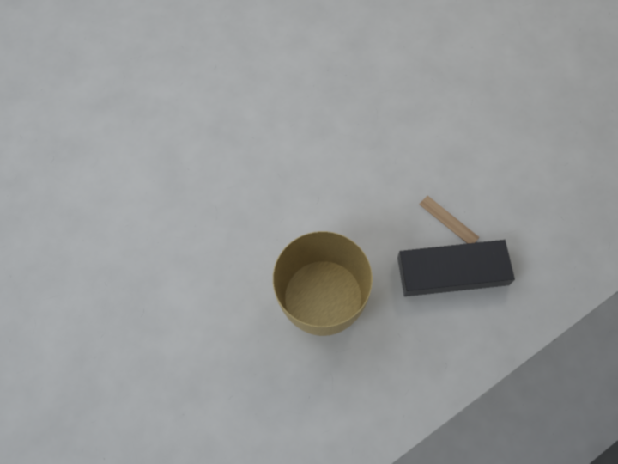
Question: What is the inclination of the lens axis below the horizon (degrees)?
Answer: 68

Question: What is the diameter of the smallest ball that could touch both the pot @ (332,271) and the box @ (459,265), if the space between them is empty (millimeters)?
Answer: 52

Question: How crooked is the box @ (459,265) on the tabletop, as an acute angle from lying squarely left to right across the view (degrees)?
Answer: 6

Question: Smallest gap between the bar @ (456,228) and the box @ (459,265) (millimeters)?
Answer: 4

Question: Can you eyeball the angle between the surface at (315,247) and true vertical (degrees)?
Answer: 5

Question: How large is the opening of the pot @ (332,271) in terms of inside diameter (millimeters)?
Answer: 118

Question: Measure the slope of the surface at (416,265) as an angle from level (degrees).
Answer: 0

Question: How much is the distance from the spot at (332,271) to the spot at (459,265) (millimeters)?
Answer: 169

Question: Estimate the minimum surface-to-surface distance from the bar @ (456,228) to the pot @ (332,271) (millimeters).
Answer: 141

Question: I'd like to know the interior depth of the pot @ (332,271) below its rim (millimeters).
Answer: 90

